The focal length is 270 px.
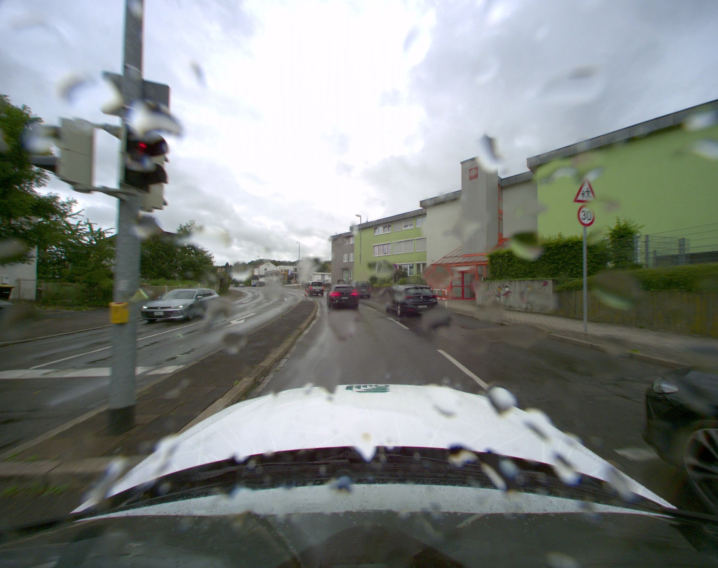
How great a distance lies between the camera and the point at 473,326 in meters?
9.17

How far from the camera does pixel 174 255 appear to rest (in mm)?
29355

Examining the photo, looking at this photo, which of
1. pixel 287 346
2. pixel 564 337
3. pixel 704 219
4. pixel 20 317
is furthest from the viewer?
pixel 704 219

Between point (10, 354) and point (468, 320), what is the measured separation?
43.0 feet

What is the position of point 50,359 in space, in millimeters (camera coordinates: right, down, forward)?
(-6843, 1653, 5868)

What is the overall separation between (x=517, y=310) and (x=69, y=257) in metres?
41.6

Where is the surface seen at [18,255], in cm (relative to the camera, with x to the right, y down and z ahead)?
(-1338, -104, 1042)

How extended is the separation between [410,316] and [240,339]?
706 centimetres

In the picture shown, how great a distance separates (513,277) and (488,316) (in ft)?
17.5

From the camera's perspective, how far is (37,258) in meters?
10.3

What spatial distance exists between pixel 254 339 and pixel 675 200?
78.2ft

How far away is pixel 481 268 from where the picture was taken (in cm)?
2108

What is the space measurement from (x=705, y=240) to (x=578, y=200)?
52.0ft

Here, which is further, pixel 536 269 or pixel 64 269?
pixel 64 269

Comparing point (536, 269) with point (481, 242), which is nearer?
point (536, 269)

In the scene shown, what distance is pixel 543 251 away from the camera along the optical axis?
12.4 meters

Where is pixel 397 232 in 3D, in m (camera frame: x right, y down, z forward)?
(4.75, -7.02, 38.39)

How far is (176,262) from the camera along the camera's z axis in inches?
1128

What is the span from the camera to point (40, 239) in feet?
32.8

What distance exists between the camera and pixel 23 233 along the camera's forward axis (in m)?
9.83

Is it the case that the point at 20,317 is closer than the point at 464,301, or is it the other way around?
the point at 20,317

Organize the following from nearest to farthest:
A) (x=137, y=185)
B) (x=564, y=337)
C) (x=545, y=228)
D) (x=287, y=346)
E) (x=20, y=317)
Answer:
(x=137, y=185)
(x=287, y=346)
(x=564, y=337)
(x=20, y=317)
(x=545, y=228)

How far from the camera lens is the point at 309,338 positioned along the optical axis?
24.6ft
